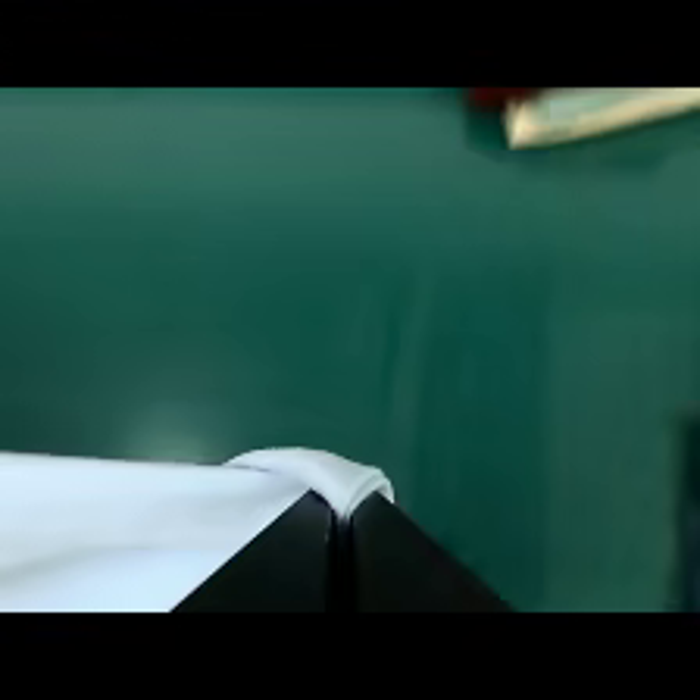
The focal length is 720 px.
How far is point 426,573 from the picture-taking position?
0.116m

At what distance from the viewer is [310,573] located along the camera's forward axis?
11.6 centimetres
